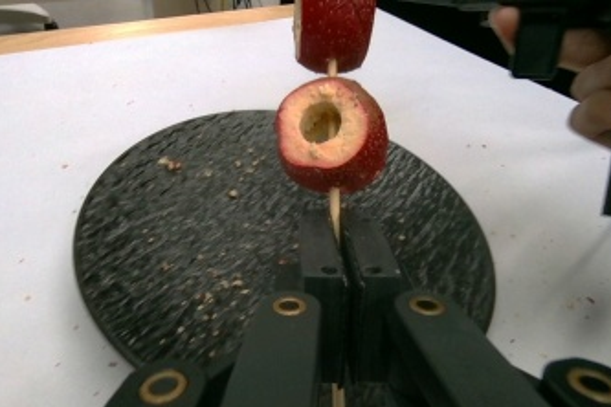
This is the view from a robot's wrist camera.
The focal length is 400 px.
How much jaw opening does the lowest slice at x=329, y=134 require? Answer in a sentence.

I'd estimate 2.7 centimeters.

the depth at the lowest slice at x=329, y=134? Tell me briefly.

About 10.2 centimeters.

